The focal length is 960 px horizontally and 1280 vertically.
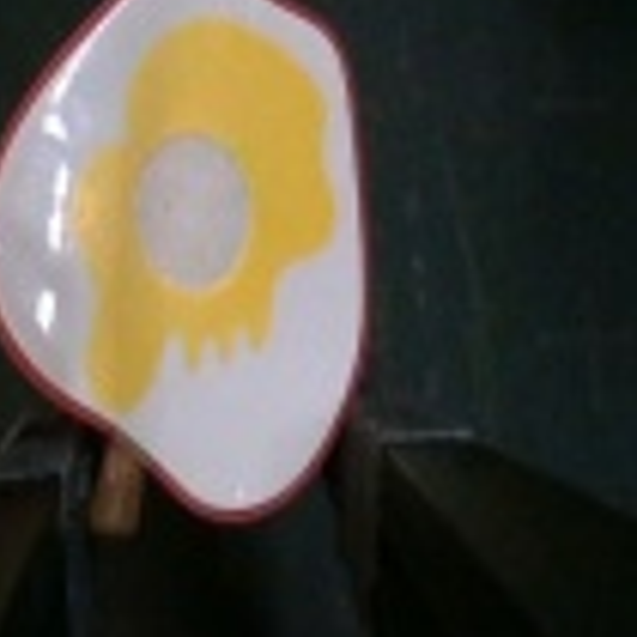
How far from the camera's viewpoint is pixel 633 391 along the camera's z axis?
20.2 centimetres

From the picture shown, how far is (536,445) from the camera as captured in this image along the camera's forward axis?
7.68 inches

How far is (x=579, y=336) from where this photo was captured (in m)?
0.202

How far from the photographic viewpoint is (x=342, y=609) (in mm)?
181

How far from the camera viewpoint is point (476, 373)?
0.645 ft

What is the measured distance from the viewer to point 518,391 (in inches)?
7.76

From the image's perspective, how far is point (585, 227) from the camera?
0.683 ft

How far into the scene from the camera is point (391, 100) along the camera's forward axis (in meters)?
0.207

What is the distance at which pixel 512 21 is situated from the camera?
0.712 ft

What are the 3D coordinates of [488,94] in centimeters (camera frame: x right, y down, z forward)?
(3.6, -3.6, 21.2)
